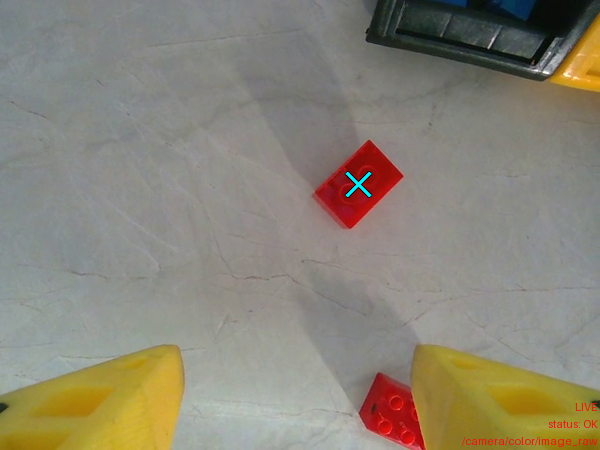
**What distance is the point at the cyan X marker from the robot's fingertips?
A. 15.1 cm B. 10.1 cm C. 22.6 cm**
A

